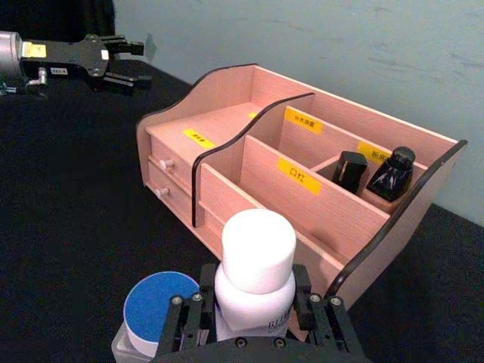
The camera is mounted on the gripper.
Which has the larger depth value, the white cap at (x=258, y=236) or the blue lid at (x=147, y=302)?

The blue lid.

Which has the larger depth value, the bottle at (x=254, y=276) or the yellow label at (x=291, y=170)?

The yellow label.

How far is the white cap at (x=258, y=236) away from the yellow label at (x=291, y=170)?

That's roughly 15.8 cm.

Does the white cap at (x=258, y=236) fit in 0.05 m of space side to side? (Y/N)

Y

